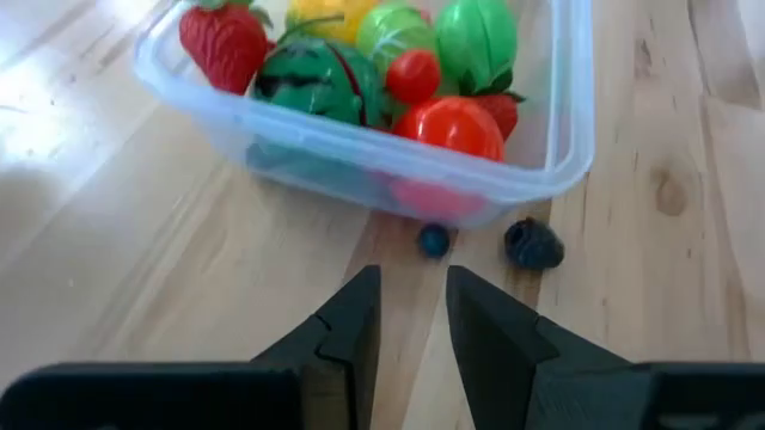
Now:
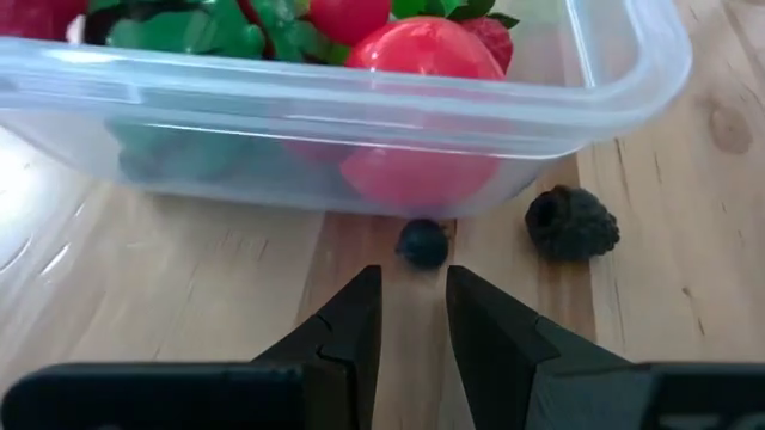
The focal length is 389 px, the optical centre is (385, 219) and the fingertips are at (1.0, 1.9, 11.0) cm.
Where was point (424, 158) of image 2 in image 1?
[441, 190]
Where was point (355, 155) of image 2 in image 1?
[398, 181]
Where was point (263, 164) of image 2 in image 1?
[344, 176]
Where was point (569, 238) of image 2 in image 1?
[529, 254]
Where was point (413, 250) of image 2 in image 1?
[426, 245]
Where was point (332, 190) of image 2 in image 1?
[381, 197]
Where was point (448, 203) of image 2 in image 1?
[453, 218]
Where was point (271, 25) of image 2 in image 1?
[367, 95]
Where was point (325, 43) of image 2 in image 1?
[393, 102]
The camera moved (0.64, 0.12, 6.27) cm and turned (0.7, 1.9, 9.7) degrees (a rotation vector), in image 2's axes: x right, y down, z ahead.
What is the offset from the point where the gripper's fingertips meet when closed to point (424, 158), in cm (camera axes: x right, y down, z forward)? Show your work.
In image 1: (441, 190)
Lens distortion: small
With the camera's turn undone = (441, 190) rotated by (-0.7, -1.9, -9.7) degrees = (423, 187)
Shift in y = 187 - 158 = 29 px
Pixels from centre = 187 - 219 = -32 px
Depth = (focal length * move down - pixels from centre * move ahead) / shift = (389 * 0.12 - (-32) * 6.27) / 29 = (46.68 - (-200.64)) / 29 = 247.32 / 29 = 8.5 cm
Right of the camera = (x - centre x) * depth / focal length = (424 - 385) * 8.5 / 389 = 0.9 cm
Down from the camera = (y - centre y) * depth / focal length = (158 - 219) * 8.5 / 389 = -1.3 cm
Offset = (right, down, depth) - fingertips = (0.9, -1.3, 8.5) - (1.0, 1.9, 11.0) = (-0.1, -3.2, -2.5) cm
Would the fingertips close on that exact spot? no
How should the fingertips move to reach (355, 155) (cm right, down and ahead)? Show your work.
In image 1: (398, 181)
Lens distortion: small
With the camera's turn undone = (398, 181) rotated by (-0.7, -1.9, -9.7) degrees = (379, 185)
Shift in y = 185 - 155 = 30 px
Pixels from centre = 185 - 219 = -34 px
Depth = (focal length * move down - pixels from centre * move ahead) / shift = (389 * 0.12 - (-34) * 6.27) / 30 = (46.68 - (-213.18)) / 30 = 259.86 / 30 = 8.7 cm
Right of the camera = (x - centre x) * depth / focal length = (355 - 385) * 8.7 / 389 = -0.7 cm
Down from the camera = (y - centre y) * depth / focal length = (155 - 219) * 8.7 / 389 = -1.4 cm
Offset = (right, down, depth) - fingertips = (-0.7, -1.4, 8.7) - (1.0, 1.9, 11.0) = (-1.7, -3.3, -2.3) cm
Would the fingertips close on that exact spot? no
